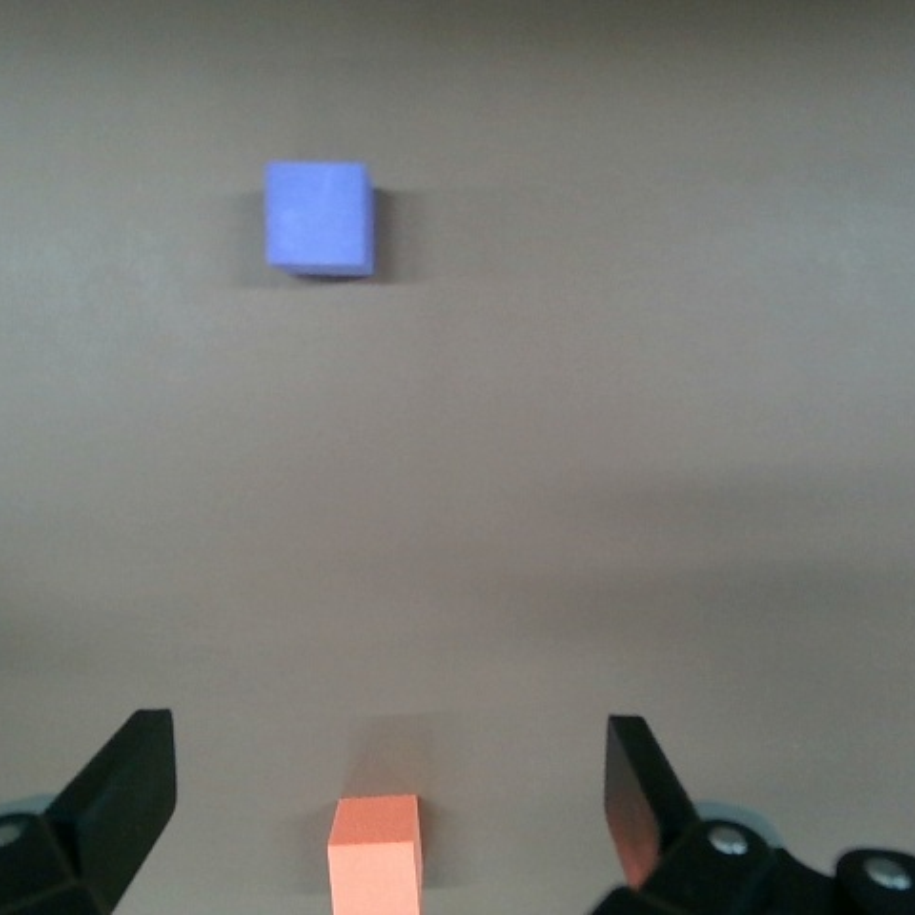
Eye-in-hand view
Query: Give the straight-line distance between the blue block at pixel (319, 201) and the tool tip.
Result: I estimate 363 millimetres.
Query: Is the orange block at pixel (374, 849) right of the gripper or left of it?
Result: I'd say left.
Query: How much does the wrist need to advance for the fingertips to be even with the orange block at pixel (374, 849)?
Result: Roughly 322 millimetres.
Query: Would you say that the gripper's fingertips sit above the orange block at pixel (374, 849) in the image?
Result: Yes.
